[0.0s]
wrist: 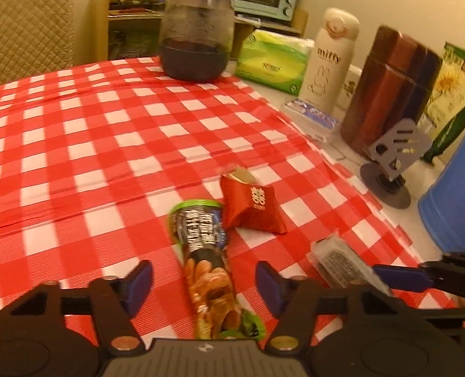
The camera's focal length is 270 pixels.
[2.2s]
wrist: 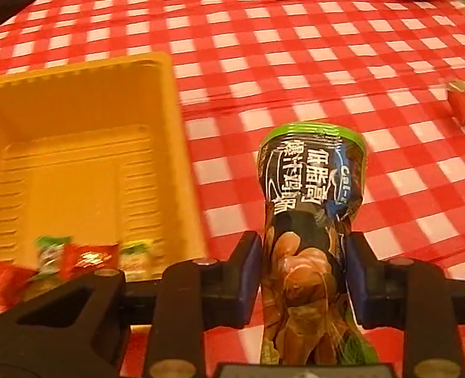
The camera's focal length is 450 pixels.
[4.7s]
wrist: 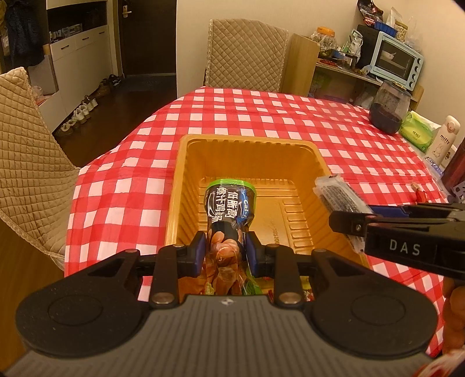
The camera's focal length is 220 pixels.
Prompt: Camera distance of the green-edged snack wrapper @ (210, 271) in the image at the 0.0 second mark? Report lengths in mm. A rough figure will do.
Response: 157 millimetres, roughly.

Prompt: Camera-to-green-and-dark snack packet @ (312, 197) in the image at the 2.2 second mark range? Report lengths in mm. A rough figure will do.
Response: Close to 159 millimetres.

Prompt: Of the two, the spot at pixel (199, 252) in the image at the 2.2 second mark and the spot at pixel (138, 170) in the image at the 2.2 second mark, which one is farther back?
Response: My answer is the spot at pixel (138, 170) in the image at the 2.2 second mark.

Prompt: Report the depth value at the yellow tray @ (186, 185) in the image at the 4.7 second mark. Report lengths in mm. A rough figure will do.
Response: Roughly 266 millimetres from the viewpoint.

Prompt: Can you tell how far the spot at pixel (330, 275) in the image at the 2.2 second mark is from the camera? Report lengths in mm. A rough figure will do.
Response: 133 millimetres, roughly.

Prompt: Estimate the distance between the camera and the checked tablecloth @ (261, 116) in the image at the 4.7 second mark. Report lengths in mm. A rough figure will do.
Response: Looks like 505 millimetres.

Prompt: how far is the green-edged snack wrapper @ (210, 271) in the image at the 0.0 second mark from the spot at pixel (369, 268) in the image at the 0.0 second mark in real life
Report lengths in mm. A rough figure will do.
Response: 122 millimetres

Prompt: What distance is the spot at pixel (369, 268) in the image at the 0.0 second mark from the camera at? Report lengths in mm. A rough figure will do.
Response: The camera is 182 millimetres from the spot at pixel (369, 268) in the image at the 0.0 second mark.

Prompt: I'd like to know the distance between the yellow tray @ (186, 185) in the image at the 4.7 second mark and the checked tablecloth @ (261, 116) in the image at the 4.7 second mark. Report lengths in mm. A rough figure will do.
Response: They're about 320 millimetres apart.

